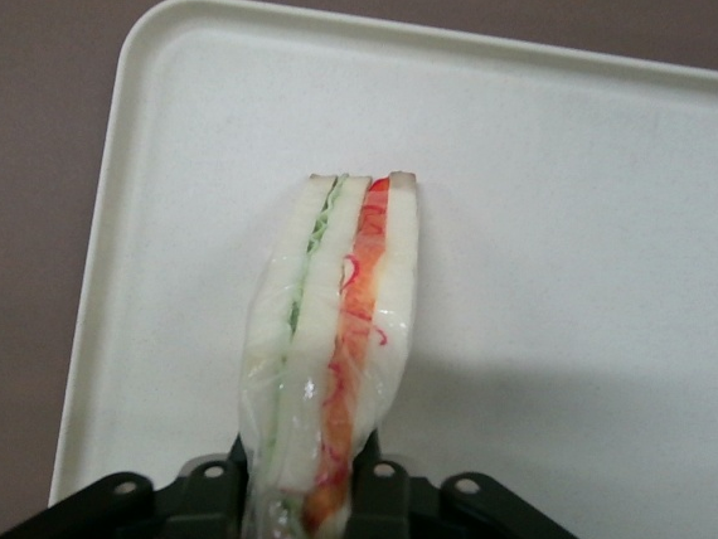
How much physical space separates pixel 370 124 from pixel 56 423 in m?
0.20

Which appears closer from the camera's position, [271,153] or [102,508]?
[102,508]

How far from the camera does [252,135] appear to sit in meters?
0.22

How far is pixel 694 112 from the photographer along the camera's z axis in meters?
0.21

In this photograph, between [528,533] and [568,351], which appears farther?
[568,351]

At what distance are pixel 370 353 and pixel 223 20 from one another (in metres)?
0.17

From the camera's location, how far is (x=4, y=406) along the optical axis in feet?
0.73

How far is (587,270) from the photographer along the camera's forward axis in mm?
212

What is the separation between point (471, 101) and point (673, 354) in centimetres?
14.0

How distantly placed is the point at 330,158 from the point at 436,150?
0.05 m

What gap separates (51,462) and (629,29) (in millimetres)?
324

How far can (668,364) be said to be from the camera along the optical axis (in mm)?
211

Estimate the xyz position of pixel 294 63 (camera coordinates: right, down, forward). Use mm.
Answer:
(-29, -91, 216)

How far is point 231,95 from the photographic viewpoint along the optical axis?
0.22m

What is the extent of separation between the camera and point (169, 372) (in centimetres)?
21.7

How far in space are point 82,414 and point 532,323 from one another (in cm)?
20.3

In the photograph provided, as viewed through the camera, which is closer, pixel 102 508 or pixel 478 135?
pixel 102 508

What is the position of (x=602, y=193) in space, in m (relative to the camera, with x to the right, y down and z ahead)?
(0.105, -0.033, 0.212)

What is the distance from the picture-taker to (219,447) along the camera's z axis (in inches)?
8.51

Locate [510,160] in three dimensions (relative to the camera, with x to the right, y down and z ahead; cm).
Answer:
(6.6, -4.7, 21.4)

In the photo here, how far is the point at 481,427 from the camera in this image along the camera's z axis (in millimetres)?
213
